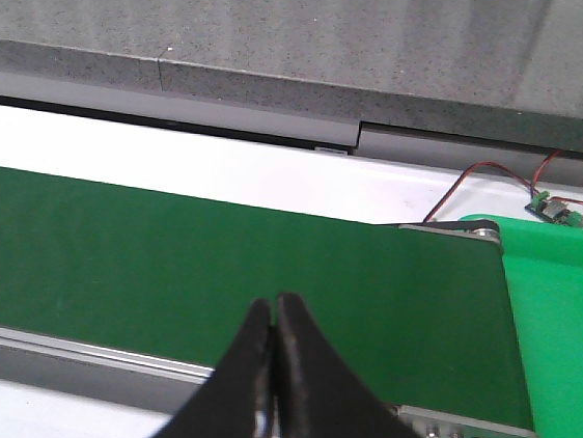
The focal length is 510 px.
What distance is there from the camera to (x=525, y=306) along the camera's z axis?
453mm

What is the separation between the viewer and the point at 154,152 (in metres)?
0.582

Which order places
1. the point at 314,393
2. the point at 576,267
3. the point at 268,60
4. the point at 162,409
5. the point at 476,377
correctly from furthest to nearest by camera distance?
the point at 268,60, the point at 576,267, the point at 162,409, the point at 476,377, the point at 314,393

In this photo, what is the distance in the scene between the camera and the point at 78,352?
0.329 metres

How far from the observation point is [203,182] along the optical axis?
0.550 m

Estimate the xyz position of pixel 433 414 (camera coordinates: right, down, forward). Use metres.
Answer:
(0.081, 0.111, 0.303)

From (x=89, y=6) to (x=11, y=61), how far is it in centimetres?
12.7

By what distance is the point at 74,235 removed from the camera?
385 mm

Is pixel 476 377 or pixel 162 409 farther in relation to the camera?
pixel 162 409

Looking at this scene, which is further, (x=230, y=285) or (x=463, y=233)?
(x=463, y=233)

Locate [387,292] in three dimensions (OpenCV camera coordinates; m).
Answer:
(0.068, 0.051, 0.367)

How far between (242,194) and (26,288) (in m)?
0.242

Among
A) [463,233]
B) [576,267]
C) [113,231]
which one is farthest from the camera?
[576,267]

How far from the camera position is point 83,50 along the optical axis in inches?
21.66

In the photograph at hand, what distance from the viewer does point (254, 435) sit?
6.5 cm

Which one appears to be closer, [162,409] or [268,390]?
[268,390]

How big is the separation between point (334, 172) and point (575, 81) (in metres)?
0.278

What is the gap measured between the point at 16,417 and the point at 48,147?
0.323 metres

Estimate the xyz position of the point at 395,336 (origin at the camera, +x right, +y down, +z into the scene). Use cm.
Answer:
(6.8, 7.6, 34.1)

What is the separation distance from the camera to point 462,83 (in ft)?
1.794

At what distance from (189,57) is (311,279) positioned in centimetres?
31.2

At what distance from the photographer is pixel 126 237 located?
0.387 m

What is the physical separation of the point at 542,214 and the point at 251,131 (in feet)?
1.075
